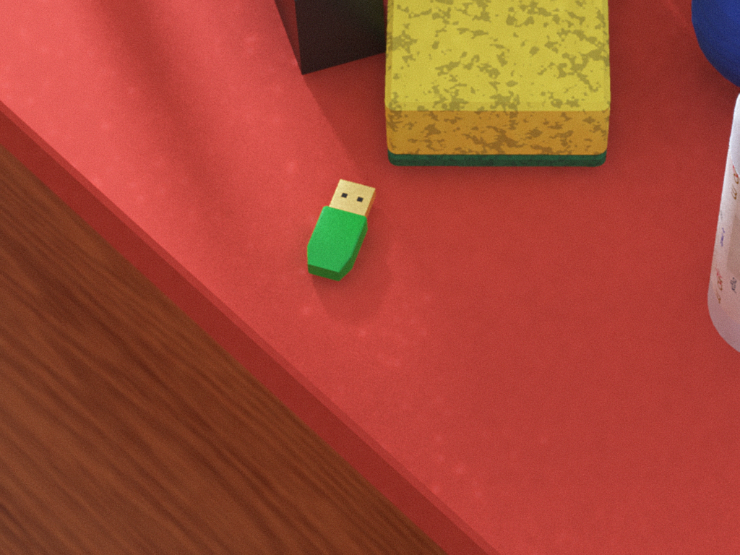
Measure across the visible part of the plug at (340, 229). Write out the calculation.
True size ≈ 1.6 cm
Edge pixels: (318, 221), (363, 239)
Size in the image = √((363 − 318)² + (239 − 221)²) = 48 px
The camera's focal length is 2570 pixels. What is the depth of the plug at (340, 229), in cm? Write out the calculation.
Depth = focal length × true size ÷ size in the image = 2570 × 1.6 ÷ 48 = 85.7 cm
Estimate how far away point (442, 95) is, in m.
0.809
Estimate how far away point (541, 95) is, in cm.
80.8
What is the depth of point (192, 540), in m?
1.468
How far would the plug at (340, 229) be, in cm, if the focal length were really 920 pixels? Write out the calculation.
Depth = focal length × true size ÷ size in the image = 920 × 1.6 ÷ 48 = 30.7 cm
